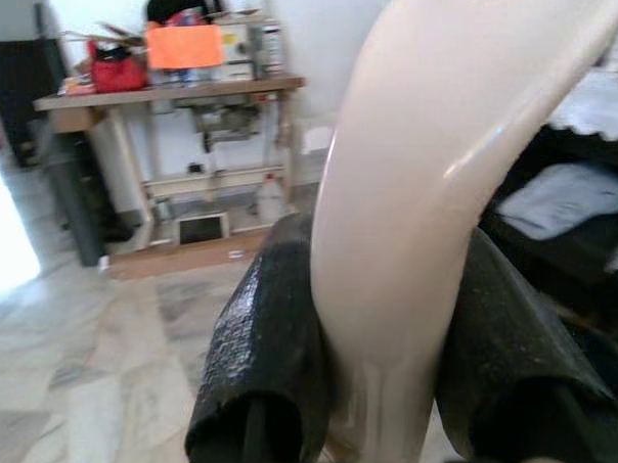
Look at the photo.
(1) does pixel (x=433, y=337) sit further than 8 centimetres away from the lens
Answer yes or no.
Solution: No.
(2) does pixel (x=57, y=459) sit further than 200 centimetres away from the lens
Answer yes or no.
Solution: No.
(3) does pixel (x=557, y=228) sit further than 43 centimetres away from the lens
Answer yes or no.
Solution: Yes.
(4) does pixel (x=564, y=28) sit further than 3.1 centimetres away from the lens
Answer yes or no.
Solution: Yes.
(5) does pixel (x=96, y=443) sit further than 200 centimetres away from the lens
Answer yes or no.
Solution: No.
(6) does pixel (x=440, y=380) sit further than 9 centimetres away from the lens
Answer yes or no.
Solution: No.
